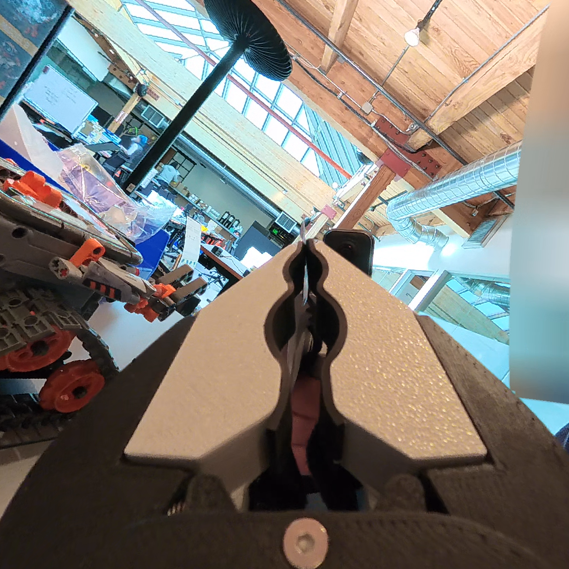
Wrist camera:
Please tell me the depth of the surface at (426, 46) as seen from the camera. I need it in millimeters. approximately 3081 millimeters
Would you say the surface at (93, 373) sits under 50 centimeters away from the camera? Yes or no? yes
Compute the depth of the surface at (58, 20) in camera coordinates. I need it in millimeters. approximately 311 millimeters
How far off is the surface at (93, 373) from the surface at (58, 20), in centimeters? approximately 27.9 centimeters
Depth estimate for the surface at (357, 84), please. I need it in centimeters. approximately 407.6 centimeters
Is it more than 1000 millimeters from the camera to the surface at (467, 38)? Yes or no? yes
